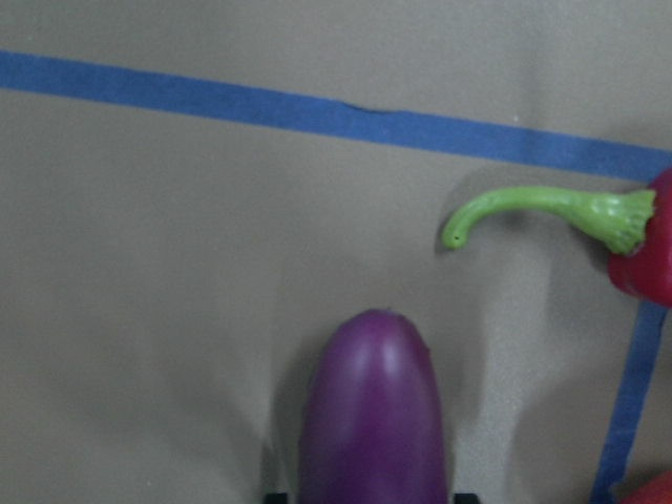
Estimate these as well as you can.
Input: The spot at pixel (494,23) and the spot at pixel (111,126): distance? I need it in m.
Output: 0.114 m
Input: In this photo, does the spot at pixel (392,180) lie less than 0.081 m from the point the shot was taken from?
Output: no
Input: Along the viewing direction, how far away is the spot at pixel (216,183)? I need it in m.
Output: 0.145 m
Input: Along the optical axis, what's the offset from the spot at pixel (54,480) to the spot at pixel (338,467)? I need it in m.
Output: -0.033 m
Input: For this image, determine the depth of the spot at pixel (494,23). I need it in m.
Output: 0.139 m
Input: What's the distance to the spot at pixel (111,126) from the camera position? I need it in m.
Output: 0.141 m
